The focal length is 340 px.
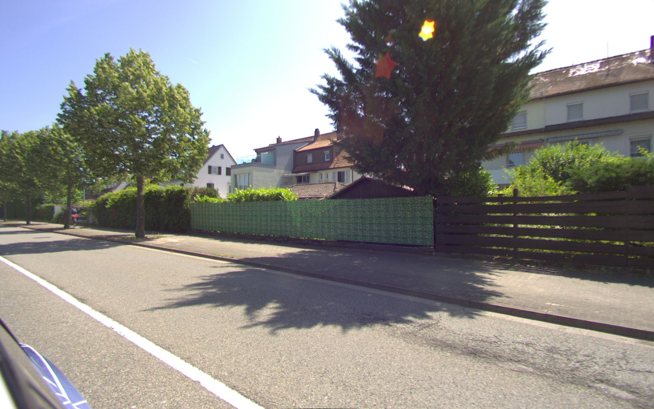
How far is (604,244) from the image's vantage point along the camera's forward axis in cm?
733

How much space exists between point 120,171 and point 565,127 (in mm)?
26890

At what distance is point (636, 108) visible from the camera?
2071 cm

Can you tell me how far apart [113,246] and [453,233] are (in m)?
12.9

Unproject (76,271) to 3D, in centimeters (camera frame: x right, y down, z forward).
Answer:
(-586, 159, 811)

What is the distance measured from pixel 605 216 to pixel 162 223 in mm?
20235

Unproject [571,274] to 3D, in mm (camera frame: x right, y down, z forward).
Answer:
(5258, 1459, 7150)

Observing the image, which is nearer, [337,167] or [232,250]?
[232,250]

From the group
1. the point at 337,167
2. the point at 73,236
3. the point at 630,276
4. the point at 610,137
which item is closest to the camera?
the point at 630,276

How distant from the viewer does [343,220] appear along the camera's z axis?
1182 centimetres

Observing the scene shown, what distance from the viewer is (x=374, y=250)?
10856 millimetres

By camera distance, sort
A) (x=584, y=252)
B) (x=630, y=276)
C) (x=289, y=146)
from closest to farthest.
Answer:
1. (x=630, y=276)
2. (x=584, y=252)
3. (x=289, y=146)

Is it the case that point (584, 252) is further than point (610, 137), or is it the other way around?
point (610, 137)

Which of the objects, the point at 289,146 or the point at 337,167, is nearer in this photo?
the point at 337,167

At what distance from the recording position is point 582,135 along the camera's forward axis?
2211 centimetres

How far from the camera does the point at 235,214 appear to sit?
16.0 meters

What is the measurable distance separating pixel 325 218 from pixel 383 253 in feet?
9.18

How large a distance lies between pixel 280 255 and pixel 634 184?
334 inches

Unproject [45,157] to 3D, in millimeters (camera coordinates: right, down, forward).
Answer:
(-18662, -2993, 22967)

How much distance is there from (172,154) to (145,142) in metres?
1.22

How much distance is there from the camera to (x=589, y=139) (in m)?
22.0

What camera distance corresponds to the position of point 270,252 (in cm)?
1085

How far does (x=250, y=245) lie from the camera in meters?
13.0
